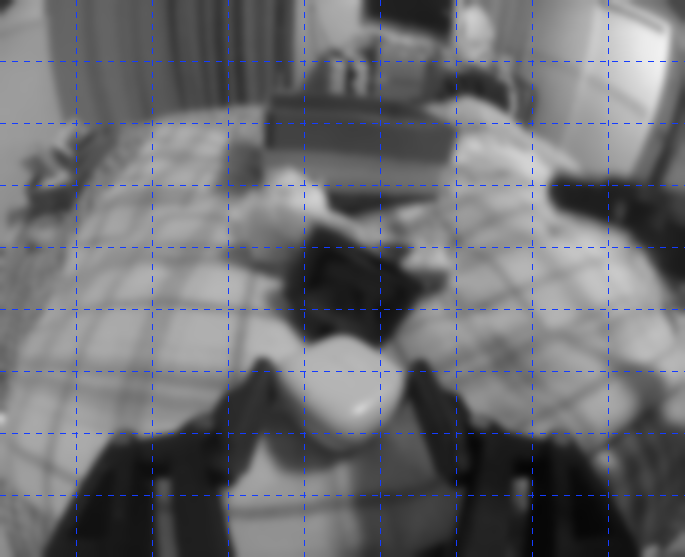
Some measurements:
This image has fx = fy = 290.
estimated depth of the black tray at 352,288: 0.159 metres
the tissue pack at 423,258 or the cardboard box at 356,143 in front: the tissue pack
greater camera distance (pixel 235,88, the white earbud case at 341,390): pixel 235,88
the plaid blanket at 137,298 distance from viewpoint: 0.142 metres
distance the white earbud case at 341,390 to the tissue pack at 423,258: 0.142 metres
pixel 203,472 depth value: 0.053 metres
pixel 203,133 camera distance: 0.363 metres
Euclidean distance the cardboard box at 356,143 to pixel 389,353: 0.215 metres
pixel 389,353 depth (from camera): 0.164 metres
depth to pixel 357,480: 0.098 metres
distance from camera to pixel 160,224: 0.210 metres
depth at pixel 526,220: 0.242 metres
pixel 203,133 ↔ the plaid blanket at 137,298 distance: 0.328 metres
